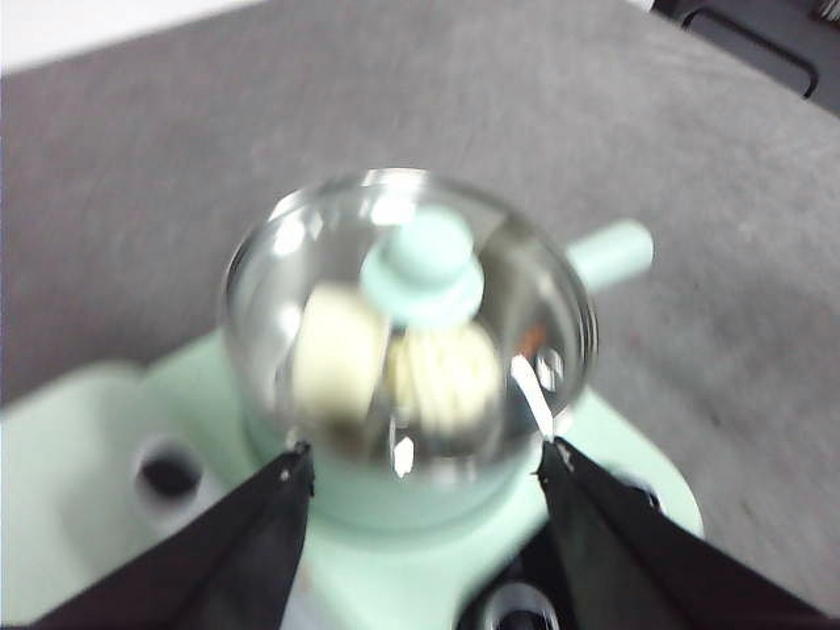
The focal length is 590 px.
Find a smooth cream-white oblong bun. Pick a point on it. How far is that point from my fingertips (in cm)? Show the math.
Where the fingertips would meet: at (429, 436), depth ≈ 13.3 cm
Smooth cream-white oblong bun: at (343, 335), depth ≈ 26.5 cm
Ahead = object depth - fingertip depth = 26.5 - 13.3 = 13.2 cm
Right of the fingertips ≈ -3.9 cm
Down from the fingertips ≈ -1.8 cm
Distance = sqrt(ahead^2 + right^2 + down^2) = sqrt(13.2^2 + (-3.9)^2 + (-1.8)^2) = 13.9 cm
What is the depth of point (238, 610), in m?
0.086
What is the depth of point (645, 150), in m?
0.592
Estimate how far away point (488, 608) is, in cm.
25.6
